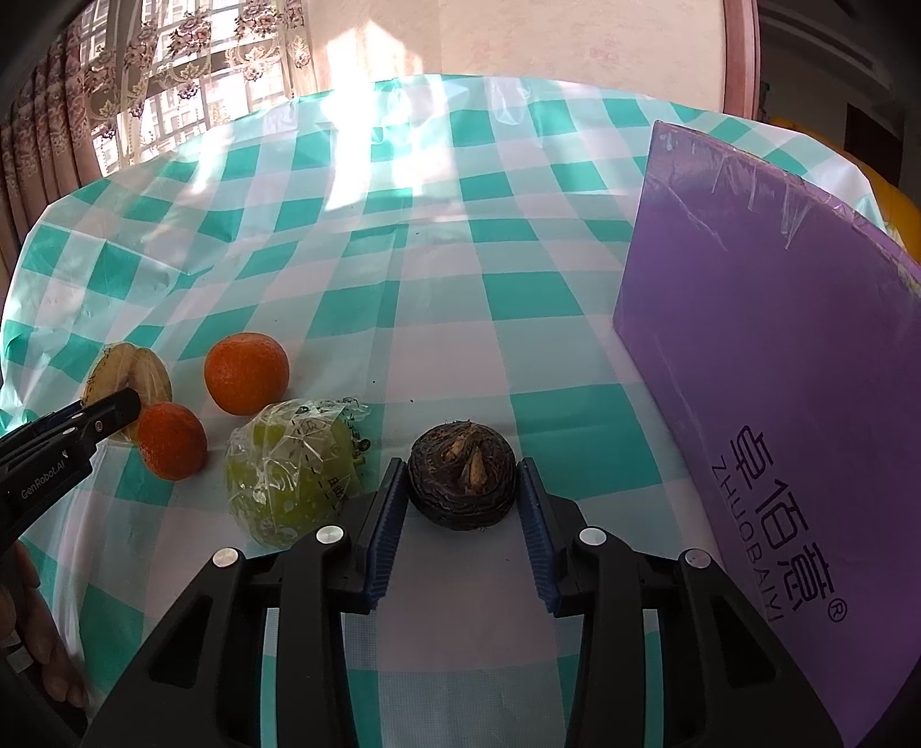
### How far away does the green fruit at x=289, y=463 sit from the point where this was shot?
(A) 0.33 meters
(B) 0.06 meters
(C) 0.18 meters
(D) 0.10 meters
D

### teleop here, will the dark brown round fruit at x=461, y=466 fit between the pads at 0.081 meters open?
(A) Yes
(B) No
A

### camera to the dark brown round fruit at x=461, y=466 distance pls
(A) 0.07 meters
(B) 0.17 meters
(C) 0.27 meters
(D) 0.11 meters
D

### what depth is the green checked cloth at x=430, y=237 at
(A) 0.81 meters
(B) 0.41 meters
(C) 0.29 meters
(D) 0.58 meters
C

